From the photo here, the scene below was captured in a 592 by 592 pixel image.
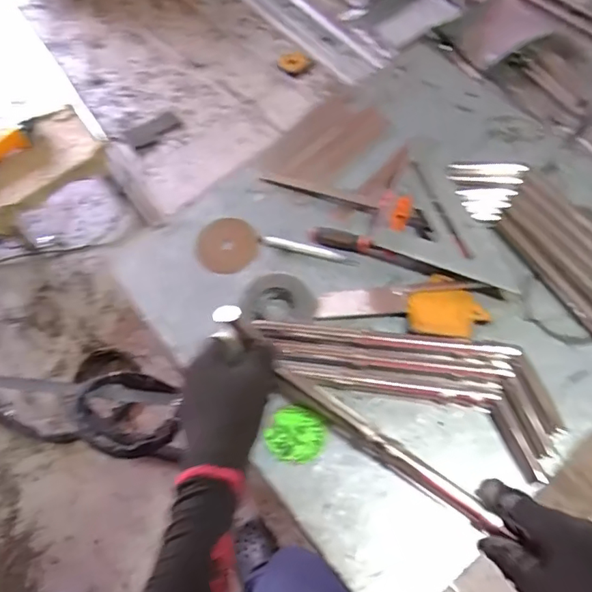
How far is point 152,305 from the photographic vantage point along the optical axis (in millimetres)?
696

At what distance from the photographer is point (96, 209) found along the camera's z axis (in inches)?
77.47

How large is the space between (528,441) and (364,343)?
0.20 metres

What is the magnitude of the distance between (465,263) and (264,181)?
0.30 m

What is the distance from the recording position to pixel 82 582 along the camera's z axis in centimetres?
136.0

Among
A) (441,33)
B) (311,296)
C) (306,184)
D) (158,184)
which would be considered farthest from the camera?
(441,33)

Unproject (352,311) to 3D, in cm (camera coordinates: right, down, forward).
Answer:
(6.8, 1.9, 65.2)

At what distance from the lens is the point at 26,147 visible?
1667mm

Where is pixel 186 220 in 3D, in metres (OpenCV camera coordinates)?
(-0.151, -0.103, 0.749)

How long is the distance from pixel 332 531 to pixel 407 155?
0.47 metres

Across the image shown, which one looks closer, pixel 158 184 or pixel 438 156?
pixel 438 156

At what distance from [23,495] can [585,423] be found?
1432 mm

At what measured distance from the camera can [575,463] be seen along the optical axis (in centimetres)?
98.9

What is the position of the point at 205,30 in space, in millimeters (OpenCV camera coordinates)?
(-385, -1134, 2329)

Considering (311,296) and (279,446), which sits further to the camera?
(311,296)

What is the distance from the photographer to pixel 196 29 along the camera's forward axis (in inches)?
91.92

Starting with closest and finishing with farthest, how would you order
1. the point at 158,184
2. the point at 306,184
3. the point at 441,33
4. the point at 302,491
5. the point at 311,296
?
1. the point at 302,491
2. the point at 311,296
3. the point at 306,184
4. the point at 158,184
5. the point at 441,33

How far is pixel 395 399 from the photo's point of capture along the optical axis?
0.62 meters

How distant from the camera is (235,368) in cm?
51.3

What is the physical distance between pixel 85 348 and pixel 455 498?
1.37m

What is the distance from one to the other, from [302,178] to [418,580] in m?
0.51

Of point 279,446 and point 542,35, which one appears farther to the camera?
point 542,35

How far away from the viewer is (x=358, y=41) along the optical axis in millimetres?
2159
